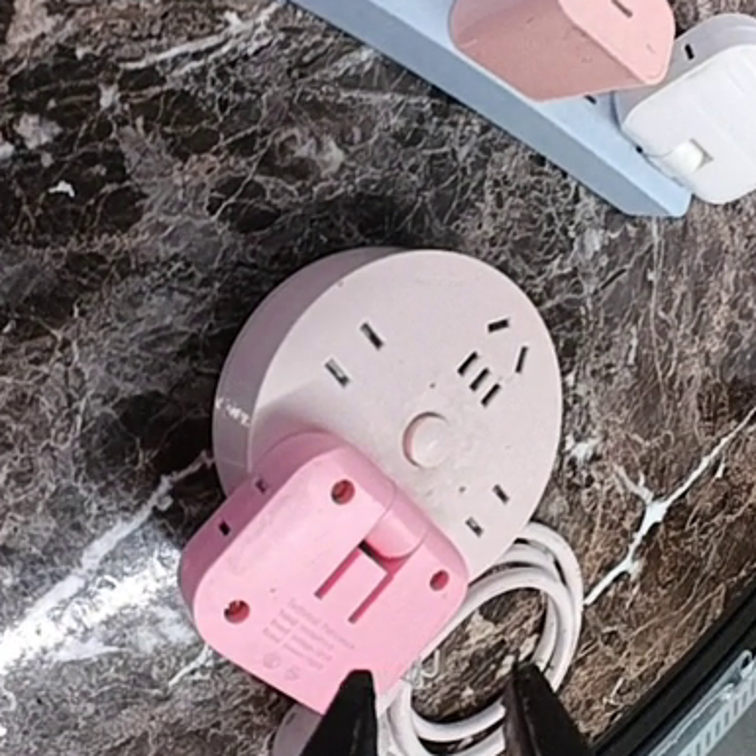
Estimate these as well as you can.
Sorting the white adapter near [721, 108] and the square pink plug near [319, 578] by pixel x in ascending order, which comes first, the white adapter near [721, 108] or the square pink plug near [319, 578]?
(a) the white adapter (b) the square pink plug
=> (b) the square pink plug
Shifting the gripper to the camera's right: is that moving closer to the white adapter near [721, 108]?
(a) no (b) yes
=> (b) yes
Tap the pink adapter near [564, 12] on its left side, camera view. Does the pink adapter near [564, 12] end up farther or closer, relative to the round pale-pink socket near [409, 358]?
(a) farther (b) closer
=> (a) farther
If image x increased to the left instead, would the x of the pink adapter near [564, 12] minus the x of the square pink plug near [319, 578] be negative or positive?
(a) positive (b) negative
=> (b) negative
